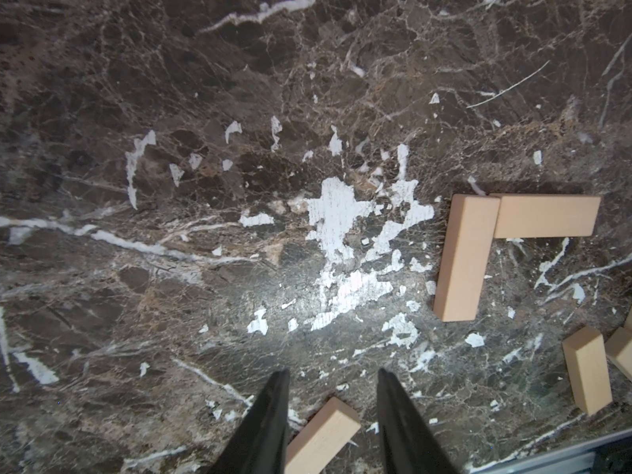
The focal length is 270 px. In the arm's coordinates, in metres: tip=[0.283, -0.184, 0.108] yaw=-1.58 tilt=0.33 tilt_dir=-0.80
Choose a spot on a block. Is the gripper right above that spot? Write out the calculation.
Block: pixel (472, 218)
Going straight down, the gripper lands at: (302, 280)
Gap right in the image ≈ 0.117 m
Gap up in the image ≈ 0.039 m
Image right, in the arm's axes = (cos(yaw), sin(yaw)) = (cos(-1.58), sin(-1.58)) = (-0.009, -1.000)
Image up, in the arm's axes = (-sin(yaw), cos(yaw)) = (1.000, -0.009)
Move = gap right · image right + gap up · image up = 0.117 · (-0.009, -1.000) + 0.039 · (1.000, -0.009) = (0.038, -0.117) m
New position = tip + move = (0.283, -0.184) + (0.038, -0.117) = (0.321, -0.301) m
Distance to move = √(0.038² + (-0.117)²) = 0.123 m
Lined up (within 0.02 m)? 0.123 ≥ 0.02, so no
